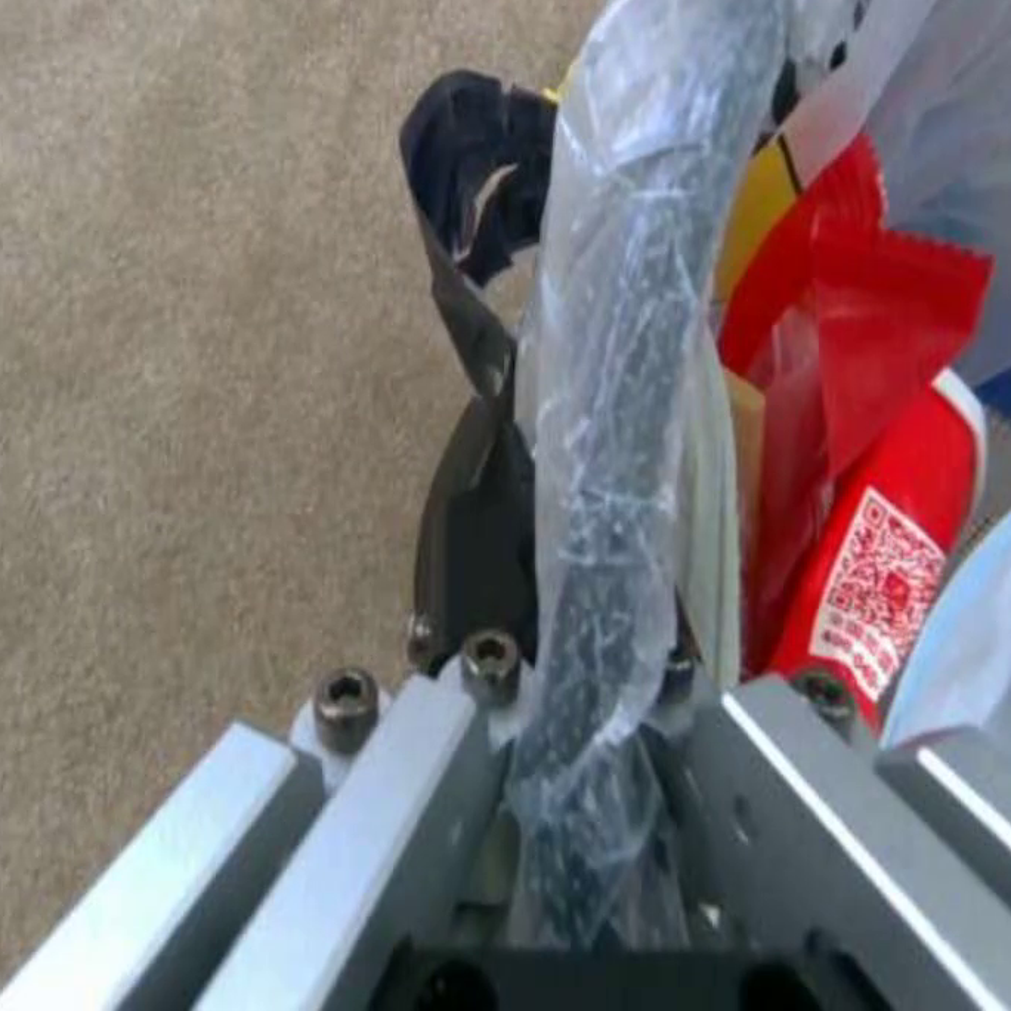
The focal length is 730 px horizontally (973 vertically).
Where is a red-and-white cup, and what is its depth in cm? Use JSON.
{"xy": [871, 577], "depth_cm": 15.1}
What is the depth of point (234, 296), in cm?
43.2
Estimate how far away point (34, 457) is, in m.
0.388
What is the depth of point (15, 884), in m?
0.326
